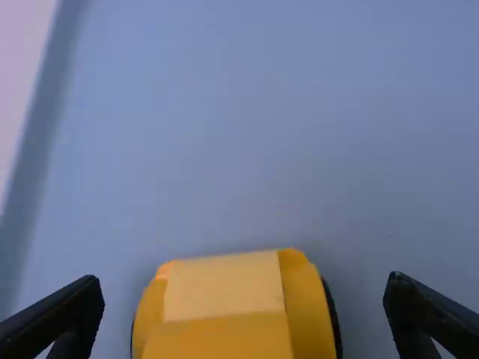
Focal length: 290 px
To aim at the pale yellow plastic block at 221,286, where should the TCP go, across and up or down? Left: 0.006 meters, up: 0.010 meters.
